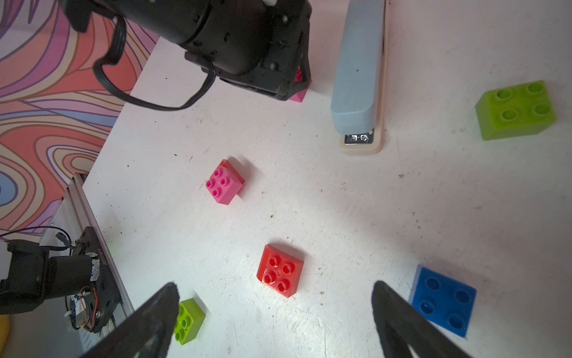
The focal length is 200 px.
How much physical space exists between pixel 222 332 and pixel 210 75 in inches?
10.28

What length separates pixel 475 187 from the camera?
6.47 inches

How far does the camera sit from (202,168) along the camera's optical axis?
318mm

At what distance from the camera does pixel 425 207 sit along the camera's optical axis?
0.176 metres

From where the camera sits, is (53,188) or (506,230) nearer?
(506,230)

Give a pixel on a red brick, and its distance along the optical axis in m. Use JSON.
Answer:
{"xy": [280, 271], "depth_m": 0.204}

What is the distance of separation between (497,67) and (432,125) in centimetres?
6.7

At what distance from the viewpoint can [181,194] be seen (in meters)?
0.326

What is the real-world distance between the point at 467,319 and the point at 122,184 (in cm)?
53.7

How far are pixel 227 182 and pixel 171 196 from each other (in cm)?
14.8

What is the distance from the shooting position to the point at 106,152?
488 millimetres

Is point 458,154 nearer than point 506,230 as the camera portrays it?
No

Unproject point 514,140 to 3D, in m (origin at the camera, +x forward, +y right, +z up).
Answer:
(0.161, 0.191, 0.029)

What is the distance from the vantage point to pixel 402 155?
19.4cm

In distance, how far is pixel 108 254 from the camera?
0.383 metres

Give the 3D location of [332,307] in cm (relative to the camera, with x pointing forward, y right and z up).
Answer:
(19.2, 5.3, -11.4)

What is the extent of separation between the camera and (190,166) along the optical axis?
1.092 feet

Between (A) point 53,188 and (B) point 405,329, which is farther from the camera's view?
(A) point 53,188
